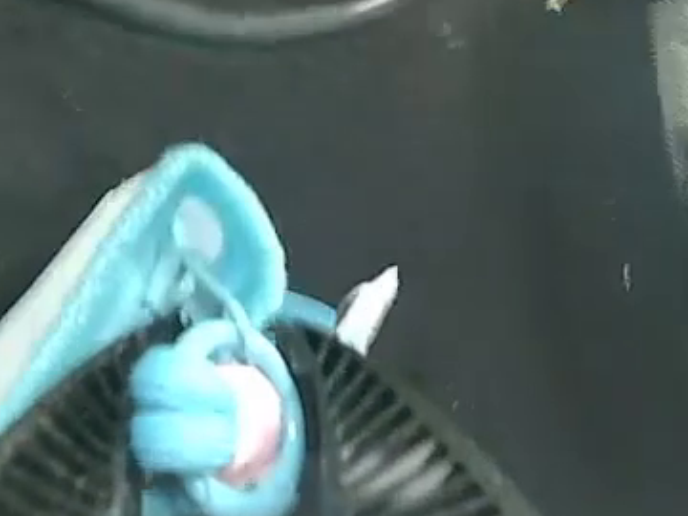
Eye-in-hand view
### Tell me the distance between the camera and pixel <635, 495>. I need it in m.
0.499 m

### Verify: pixel <654, 216> has smaller depth from the camera than pixel <442, 364>. (Y/N)
N

### Which would the camera see as farther away: pixel <593, 56> or pixel <568, 425>?
Pixel <593, 56>

### 0.36 m: is pixel <532, 106> farther than that from the camera? (Y/N)
Y

### What distance is pixel <318, 83> from the camera at (m)?
0.428 m

### how far is it pixel <635, 495> to pixel <318, 83>
I need it in m.
0.287 m

